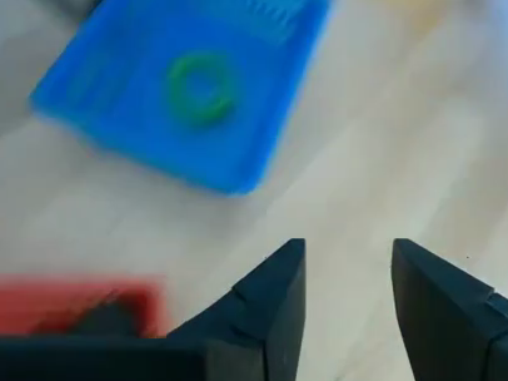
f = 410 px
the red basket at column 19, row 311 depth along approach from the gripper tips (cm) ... 5.4
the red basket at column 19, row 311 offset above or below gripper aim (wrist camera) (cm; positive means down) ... +5.9
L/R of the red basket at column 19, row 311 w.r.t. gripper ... left
